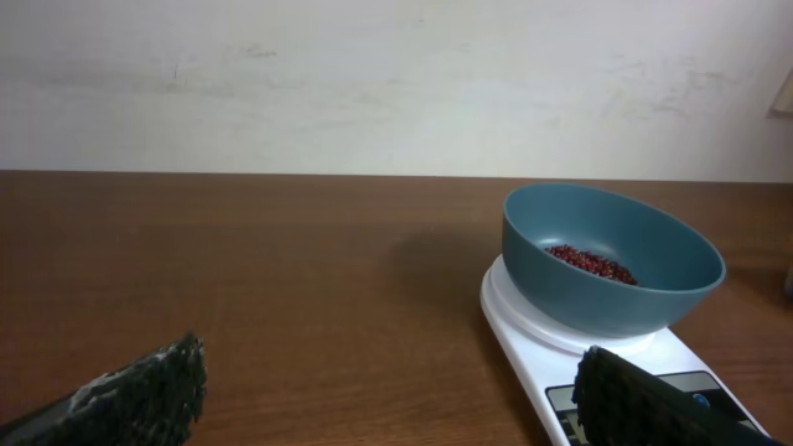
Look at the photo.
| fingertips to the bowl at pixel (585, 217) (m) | 0.359 |
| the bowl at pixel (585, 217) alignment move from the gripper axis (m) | right: 0.187, then down: 0.098 |
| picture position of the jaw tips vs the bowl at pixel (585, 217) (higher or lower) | lower |
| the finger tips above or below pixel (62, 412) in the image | above |
